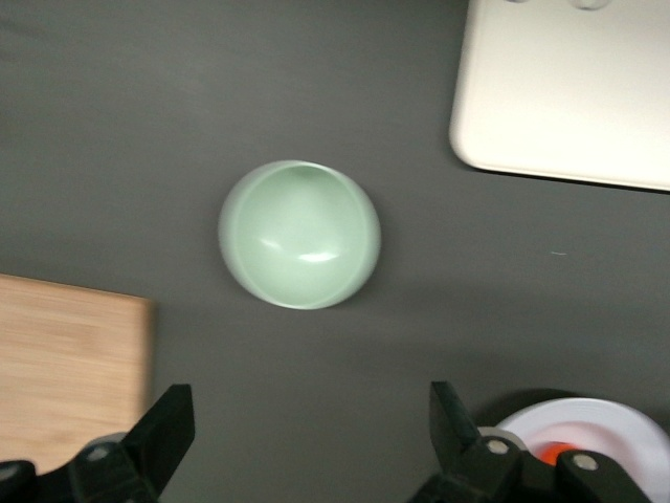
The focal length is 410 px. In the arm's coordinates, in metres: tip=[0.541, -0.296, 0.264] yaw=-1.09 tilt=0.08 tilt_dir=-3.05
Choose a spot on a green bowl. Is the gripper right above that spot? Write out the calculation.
Green bowl: at (300, 236)
Spot straight below the gripper: (335, 279)
Gap right in the picture ≈ -0.036 m
Gap up in the picture ≈ 0.040 m
Picture right, in the arm's axes = (cos(yaw), sin(yaw)) = (cos(-1.09), sin(-1.09)) = (0.462, -0.887)
Picture up, in the arm's axes = (-sin(yaw), cos(yaw)) = (0.887, 0.462)
Move = gap right × picture right + gap up × picture up = -0.036 × (0.462, -0.887) + 0.040 × (0.887, 0.462) = (0.019, 0.050) m
New position = tip + move = (0.541, -0.296) + (0.019, 0.050) = (0.560, -0.246) m
Length of the move = √(0.019² + 0.050²) = 0.053 m
Lined up (within 0.02 m)? 0.053 ≥ 0.02, so no
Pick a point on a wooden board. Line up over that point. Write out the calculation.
Wooden board: at (73, 343)
Spot straight below the gripper: (335, 279)
Gap right in the picture ≈ -0.288 m
Gap up in the picture ≈ -0.073 m
Picture right, in the arm's axes = (cos(yaw), sin(yaw)) = (cos(-1.09), sin(-1.09)) = (0.462, -0.887)
Picture up, in the arm's axes = (-sin(yaw), cos(yaw)) = (0.887, 0.462)
Move = gap right × picture right + gap up × picture up = -0.288 × (0.462, -0.887) + (-0.073) × (0.887, 0.462) = (-0.198, 0.222) m
New position = tip + move = (0.541, -0.296) + (-0.198, 0.222) = (0.343, -0.074) m
Length of the move = √((-0.198)² + 0.222²) = 0.297 m
Already lined up (within 0.02 m)? 0.297 ≥ 0.02, so no
